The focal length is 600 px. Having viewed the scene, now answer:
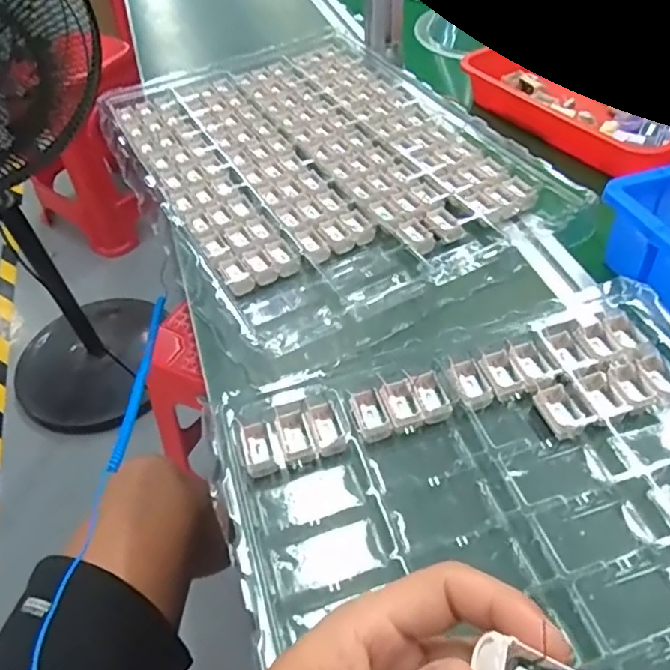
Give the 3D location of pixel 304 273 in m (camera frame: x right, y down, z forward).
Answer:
(-0.027, -0.055, 0.534)

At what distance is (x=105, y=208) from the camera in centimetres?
172.8

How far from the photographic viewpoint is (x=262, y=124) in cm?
69.9

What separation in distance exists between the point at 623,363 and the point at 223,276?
1.082 feet

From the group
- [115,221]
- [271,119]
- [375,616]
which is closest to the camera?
[375,616]

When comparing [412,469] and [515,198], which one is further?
[515,198]

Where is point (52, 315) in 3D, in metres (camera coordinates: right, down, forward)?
(-0.727, -0.051, 1.537)

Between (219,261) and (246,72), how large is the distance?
377 mm

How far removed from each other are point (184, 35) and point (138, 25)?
157mm

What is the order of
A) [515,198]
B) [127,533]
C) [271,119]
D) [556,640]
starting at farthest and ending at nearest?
[271,119], [515,198], [127,533], [556,640]

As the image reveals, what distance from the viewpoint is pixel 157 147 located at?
2.245 ft

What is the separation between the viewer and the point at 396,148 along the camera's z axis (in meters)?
0.643

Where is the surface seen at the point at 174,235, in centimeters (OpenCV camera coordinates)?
(-15.0, -9.2, 55.5)

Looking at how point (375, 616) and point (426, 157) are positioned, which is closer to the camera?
point (375, 616)

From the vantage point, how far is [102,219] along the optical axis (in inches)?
68.46

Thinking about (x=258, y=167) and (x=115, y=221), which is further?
(x=115, y=221)

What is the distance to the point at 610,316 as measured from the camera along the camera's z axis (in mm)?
466

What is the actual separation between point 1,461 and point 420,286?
1.160 m

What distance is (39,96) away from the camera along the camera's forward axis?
0.755 meters

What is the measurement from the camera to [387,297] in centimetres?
50.7

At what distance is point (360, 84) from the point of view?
2.452 ft

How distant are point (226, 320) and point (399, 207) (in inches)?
8.20

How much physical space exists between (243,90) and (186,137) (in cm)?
11.7
